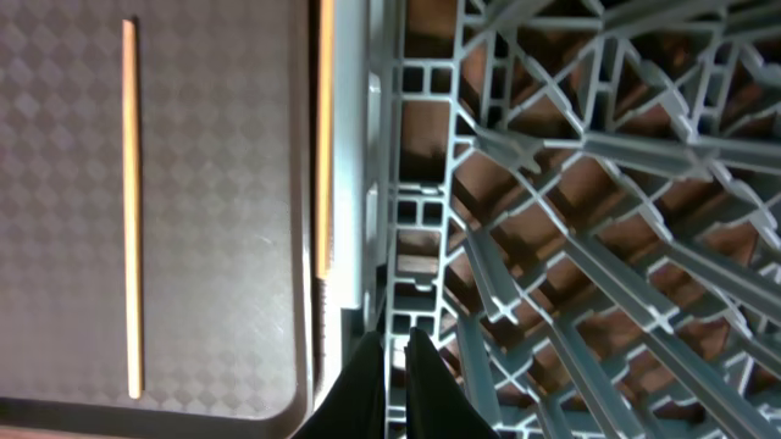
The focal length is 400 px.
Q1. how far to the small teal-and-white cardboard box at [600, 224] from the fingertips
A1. I'd need a view that shows the small teal-and-white cardboard box, and this one doesn't.

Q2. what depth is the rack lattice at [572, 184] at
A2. Around 21.0 centimeters.

